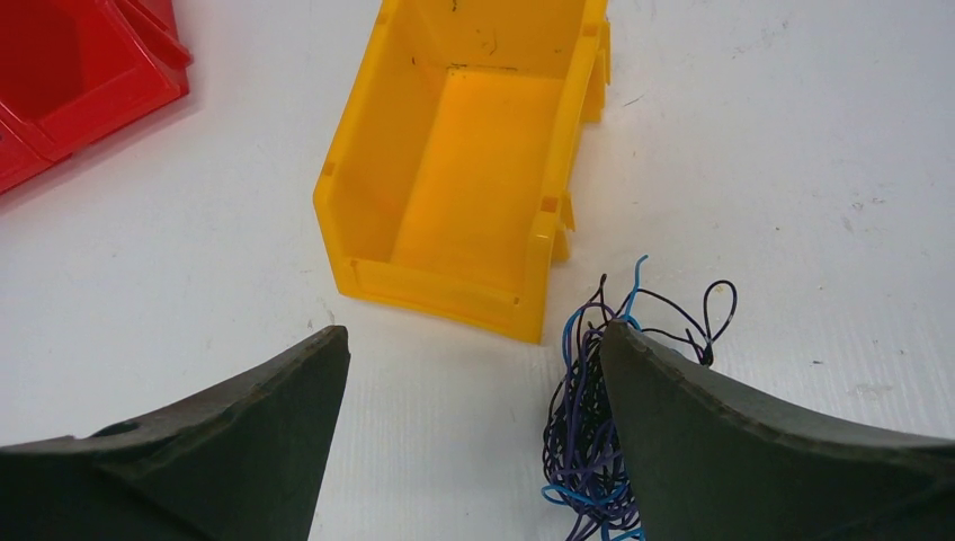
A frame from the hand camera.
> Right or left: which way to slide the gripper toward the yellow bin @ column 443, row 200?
left
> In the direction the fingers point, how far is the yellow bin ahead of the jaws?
155 millimetres
